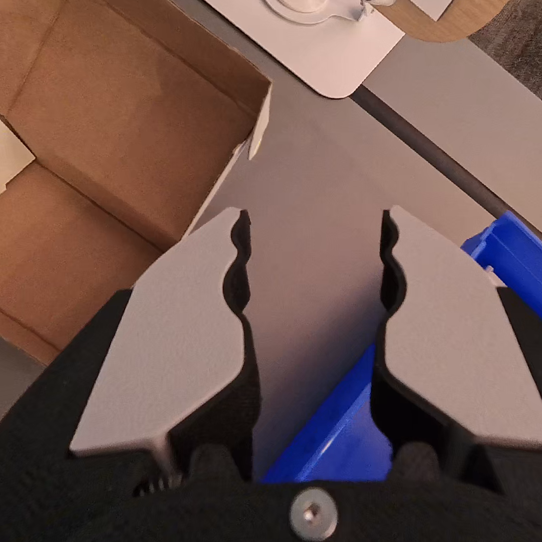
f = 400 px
The distance between the lens and point [76, 321] is 32.0 cm.
Along the camera's viewing axis, point [471, 406] is 6.6 cm out.
In camera coordinates, point [109, 200] has a depth of 30.6 cm.
The distance from the camera to point [197, 46] is 22.3 cm.
Measured from the camera, point [468, 202] is 39.0 cm away.
